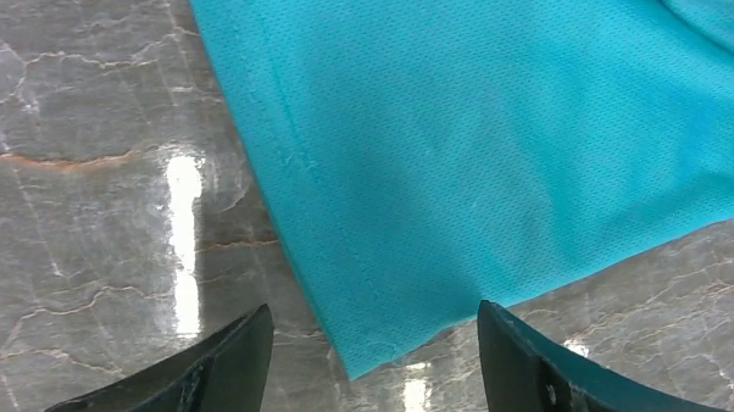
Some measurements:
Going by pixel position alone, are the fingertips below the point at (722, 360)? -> no
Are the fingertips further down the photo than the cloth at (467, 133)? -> yes
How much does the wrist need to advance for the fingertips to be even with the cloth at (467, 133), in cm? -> 4.6
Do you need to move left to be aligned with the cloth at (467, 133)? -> no
